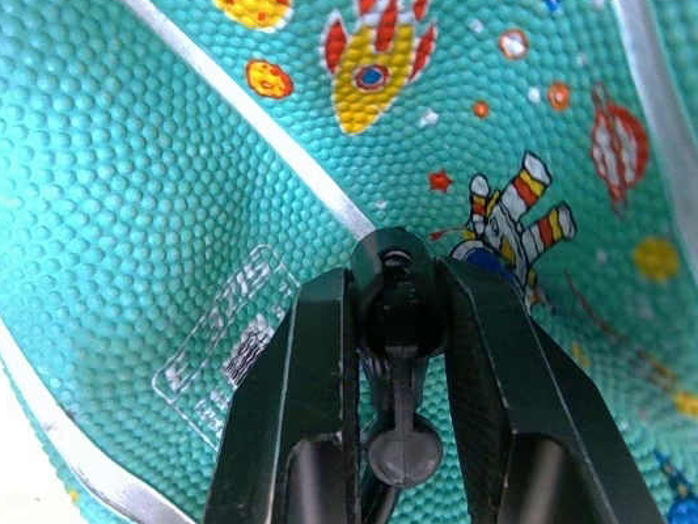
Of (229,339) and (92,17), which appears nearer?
(92,17)

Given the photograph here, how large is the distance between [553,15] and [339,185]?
0.049 m

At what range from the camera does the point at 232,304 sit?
0.094 m

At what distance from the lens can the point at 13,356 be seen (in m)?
0.077

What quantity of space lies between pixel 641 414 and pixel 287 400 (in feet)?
0.185

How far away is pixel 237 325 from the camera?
0.096 metres

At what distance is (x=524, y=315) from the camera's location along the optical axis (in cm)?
7.6

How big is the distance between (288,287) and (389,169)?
0.031m

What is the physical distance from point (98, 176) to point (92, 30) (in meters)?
0.019

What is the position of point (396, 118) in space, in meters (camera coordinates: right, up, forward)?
(0.009, 0.026, 0.093)

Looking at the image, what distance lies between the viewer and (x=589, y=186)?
7.5 cm

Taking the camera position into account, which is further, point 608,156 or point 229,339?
point 229,339

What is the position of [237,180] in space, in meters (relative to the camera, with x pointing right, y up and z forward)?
(-0.020, 0.015, 0.091)

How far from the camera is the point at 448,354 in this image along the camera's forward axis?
93mm

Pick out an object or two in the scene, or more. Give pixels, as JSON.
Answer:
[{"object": "needle", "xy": [396, 282]}]

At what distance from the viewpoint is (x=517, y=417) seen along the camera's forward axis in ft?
0.197

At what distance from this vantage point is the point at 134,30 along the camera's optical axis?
0.071 m

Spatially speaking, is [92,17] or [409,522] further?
[409,522]
